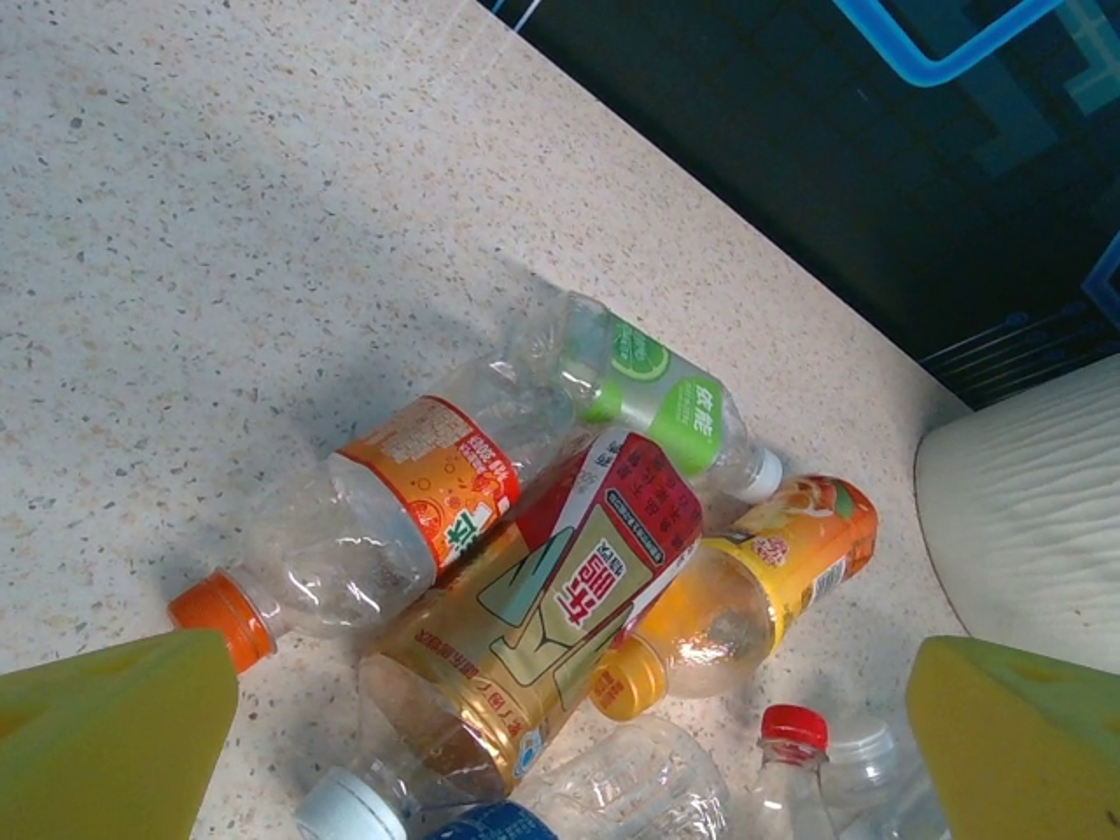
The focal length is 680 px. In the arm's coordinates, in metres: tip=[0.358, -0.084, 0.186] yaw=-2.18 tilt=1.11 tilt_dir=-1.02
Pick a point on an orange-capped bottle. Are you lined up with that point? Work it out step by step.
Orange-capped bottle: pixel (385, 517)
Where the gripper would land if lowered straight down: (230, 726)
Offset right in the image: about 0.020 m
Offset up in the image: about 0.060 m
Image right, in the arm's axes = (cos(yaw), sin(yaw)) = (cos(-2.18), sin(-2.18)) = (-0.572, -0.820)
Image up, in the arm's axes = (-sin(yaw), cos(yaw)) = (0.820, -0.572)
Move = offset right * image right + offset up * image up = 0.020 * (-0.572, -0.820) + 0.060 * (0.820, -0.572) = (0.038, -0.051) m
Target = tip + move = (0.358, -0.084) + (0.038, -0.051) = (0.396, -0.135) m
Distance to move = sqrt(0.038^2 + (-0.051)^2) = 0.064 m
Lined up (within 0.02 m)? 0.064 >= 0.02, so no
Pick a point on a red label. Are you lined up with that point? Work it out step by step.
Red label: pixel (543, 613)
Where the gripper would land if lowered straight down: (230, 726)
Offset right in the image: about 0.072 m
Offset up in the image: about 0.036 m
Image right, in the arm's axes = (cos(yaw), sin(yaw)) = (cos(-2.18), sin(-2.18)) = (-0.572, -0.820)
Image up, in the arm's axes = (-sin(yaw), cos(yaw)) = (0.820, -0.572)
Move = offset right * image right + offset up * image up = 0.072 * (-0.572, -0.820) + 0.036 * (0.820, -0.572) = (-0.012, -0.080) m
Target = tip + move = (0.358, -0.084) + (-0.012, -0.080) = (0.346, -0.164) m
Distance to move = sqrt((-0.012)^2 + (-0.080)^2) = 0.081 m
Lined up (within 0.02 m)? 0.081 >= 0.02, so no
